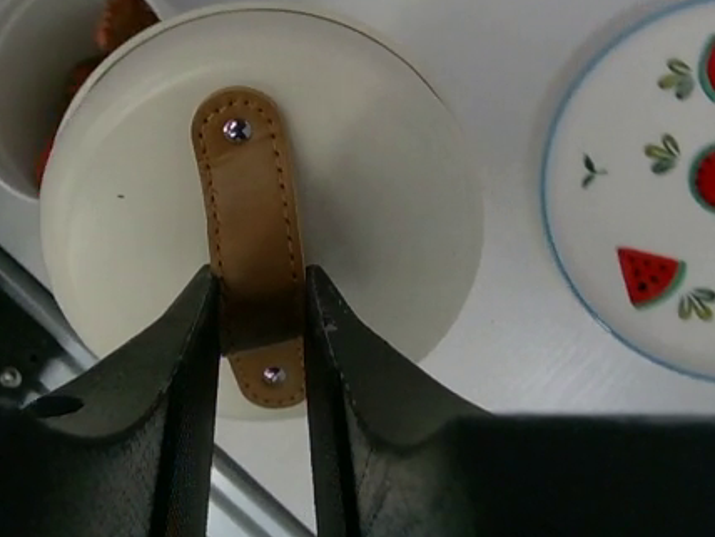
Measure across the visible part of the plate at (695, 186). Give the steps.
True size: about 19.4 cm
Edges: (676, 7), (676, 370)
Size in pixels = 370 - 7 = 363 px
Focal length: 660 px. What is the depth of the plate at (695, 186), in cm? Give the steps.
Distance from the camera = focal length * true size / size in pixels = 660 * 19.4 / 363 = 35.3 cm
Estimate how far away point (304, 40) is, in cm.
14.2
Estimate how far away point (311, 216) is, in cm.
15.2
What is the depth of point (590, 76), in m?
0.359
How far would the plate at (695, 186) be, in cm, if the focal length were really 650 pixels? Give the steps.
Distance from the camera = focal length * true size / size in pixels = 650 * 19.4 / 363 = 34.7 cm
